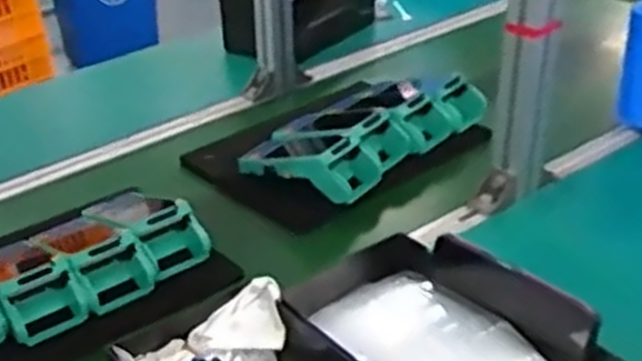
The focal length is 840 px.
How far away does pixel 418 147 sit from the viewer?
1.09 meters

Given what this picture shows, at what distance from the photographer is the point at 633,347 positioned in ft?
2.59

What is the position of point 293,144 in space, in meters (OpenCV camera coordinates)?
(-0.039, -0.046, 1.121)

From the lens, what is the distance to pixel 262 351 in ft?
2.44

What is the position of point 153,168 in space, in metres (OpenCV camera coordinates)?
(-0.226, -0.016, 1.109)

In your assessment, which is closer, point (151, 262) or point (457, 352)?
point (457, 352)

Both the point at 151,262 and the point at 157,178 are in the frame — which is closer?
the point at 151,262

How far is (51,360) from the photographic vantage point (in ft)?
2.50

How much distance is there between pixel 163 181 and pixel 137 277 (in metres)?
0.24

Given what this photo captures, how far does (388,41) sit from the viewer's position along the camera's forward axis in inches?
59.27

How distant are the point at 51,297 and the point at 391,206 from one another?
42.4 cm

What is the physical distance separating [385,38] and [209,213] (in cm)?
66.1

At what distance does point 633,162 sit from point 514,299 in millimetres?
361

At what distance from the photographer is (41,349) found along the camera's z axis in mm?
769

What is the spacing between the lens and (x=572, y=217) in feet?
3.23

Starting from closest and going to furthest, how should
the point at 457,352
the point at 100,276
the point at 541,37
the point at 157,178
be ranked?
the point at 457,352
the point at 100,276
the point at 541,37
the point at 157,178

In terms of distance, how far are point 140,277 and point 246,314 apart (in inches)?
6.27

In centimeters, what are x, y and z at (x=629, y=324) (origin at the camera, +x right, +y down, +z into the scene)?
(28.9, 13.9, 84.8)

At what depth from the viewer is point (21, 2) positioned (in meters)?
1.83

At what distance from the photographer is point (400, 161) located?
43.41 inches

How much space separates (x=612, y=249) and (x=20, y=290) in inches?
24.31

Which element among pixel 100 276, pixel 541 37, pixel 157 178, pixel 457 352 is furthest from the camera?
pixel 157 178
